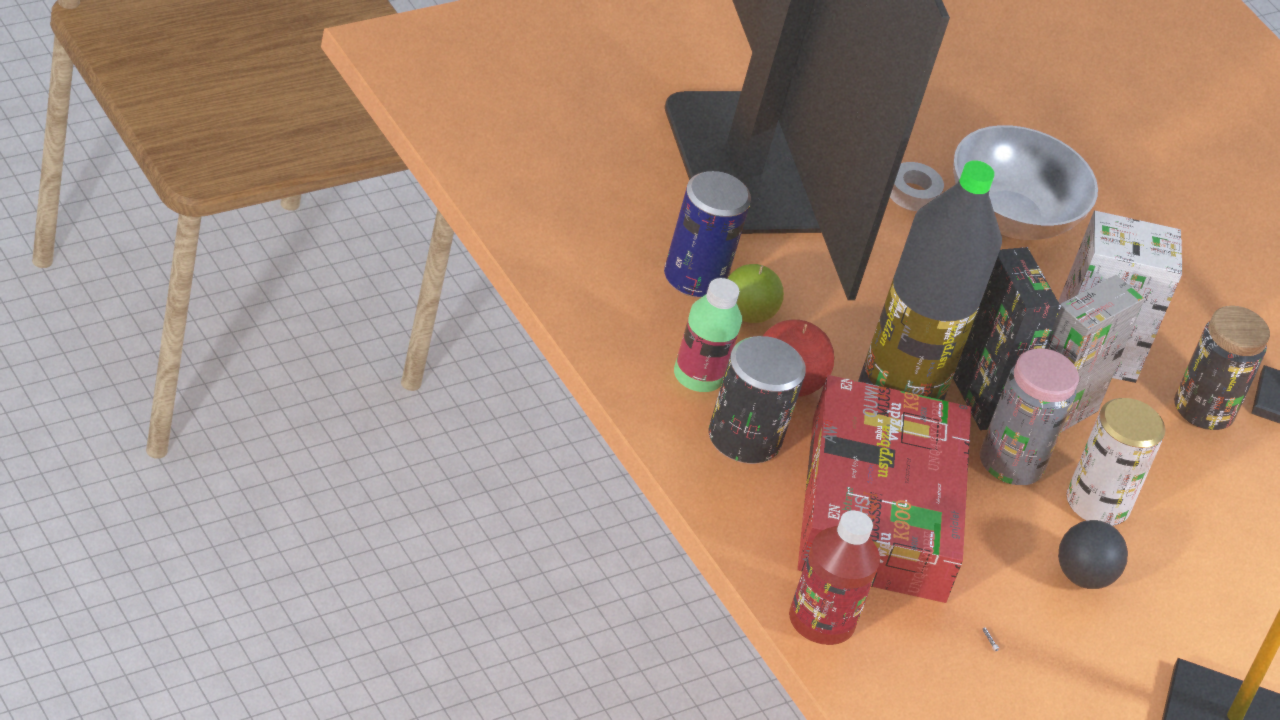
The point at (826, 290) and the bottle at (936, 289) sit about 0.28 m from each other.
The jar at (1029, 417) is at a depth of 3.25 m.
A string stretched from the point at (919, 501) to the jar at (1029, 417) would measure 0.15 m.
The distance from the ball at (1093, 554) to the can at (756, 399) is 0.35 m.
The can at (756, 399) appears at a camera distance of 3.20 m.
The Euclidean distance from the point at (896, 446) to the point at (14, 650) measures 1.38 m.
